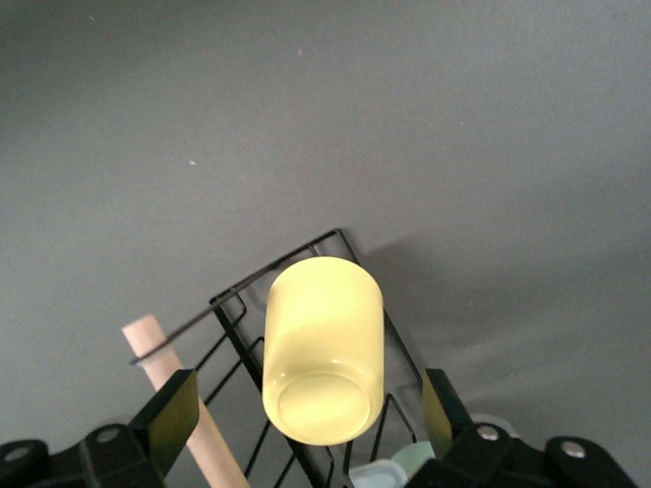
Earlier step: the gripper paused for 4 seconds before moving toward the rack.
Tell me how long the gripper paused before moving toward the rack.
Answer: 4 seconds
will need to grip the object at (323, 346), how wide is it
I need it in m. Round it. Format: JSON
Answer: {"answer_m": 0.06}
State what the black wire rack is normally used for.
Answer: It is normally used for holding dishes, often while they dry.
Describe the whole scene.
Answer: A black wire rack stands on a plain grey surface with a yellow cup upside down on it. A light wooden rod leans at the left of the rack, and some pale blue and green items are partly visible at the bottom. The two dark jaws of a gripper reach in from the lower corners.
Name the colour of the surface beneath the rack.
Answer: The surface is grey.
